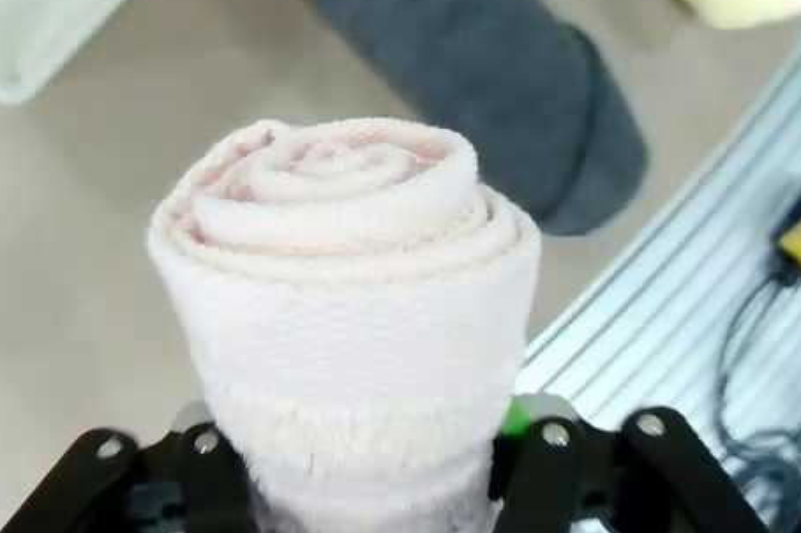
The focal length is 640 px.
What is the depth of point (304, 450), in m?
0.101
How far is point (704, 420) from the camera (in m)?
0.547
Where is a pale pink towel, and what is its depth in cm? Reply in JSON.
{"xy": [346, 272], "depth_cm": 9.1}
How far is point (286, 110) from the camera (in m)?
0.350
